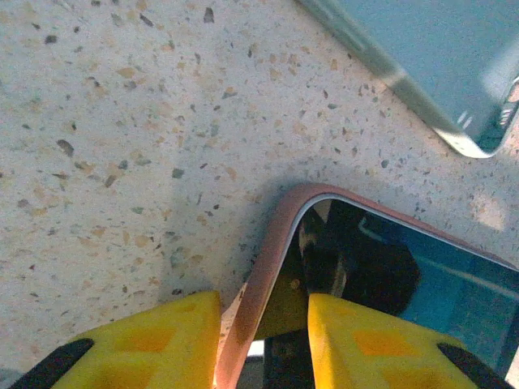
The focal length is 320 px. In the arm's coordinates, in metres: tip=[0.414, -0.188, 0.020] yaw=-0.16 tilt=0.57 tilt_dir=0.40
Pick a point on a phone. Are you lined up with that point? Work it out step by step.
Phone: at (389, 279)
Spot straight below the gripper: (263, 309)
Gap right in the image: about 0.051 m
Gap up in the image: about 0.000 m
Image right, in the arm's axes = (cos(yaw), sin(yaw)) = (cos(-0.16), sin(-0.16)) = (0.987, -0.159)
Image up, in the arm's axes = (-sin(yaw), cos(yaw)) = (0.159, 0.987)
Move = gap right * image right + gap up * image up = 0.051 * (0.987, -0.159) + 0.000 * (0.159, 0.987) = (0.050, -0.008) m
Goal = tip + move = (0.414, -0.188) + (0.050, -0.008) = (0.464, -0.196) m
Distance to move = sqrt(0.050^2 + (-0.008)^2) = 0.051 m
Lined up (within 0.02 m)? 0.051 >= 0.02, so no
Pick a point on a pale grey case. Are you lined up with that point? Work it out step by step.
Pale grey case: at (438, 57)
Spot straight below the gripper: (263, 309)
Gap right in the image: about 0.073 m
Gap up in the image: about 0.079 m
Image right, in the arm's axes = (cos(yaw), sin(yaw)) = (cos(-0.16), sin(-0.16)) = (0.987, -0.159)
Image up, in the arm's axes = (-sin(yaw), cos(yaw)) = (0.159, 0.987)
Move = gap right * image right + gap up * image up = 0.073 * (0.987, -0.159) + 0.079 * (0.159, 0.987) = (0.085, 0.066) m
Goal = tip + move = (0.414, -0.188) + (0.085, 0.066) = (0.499, -0.122) m
Distance to move = sqrt(0.085^2 + 0.066^2) = 0.108 m
Lined up (within 0.02 m)? 0.108 >= 0.02, so no
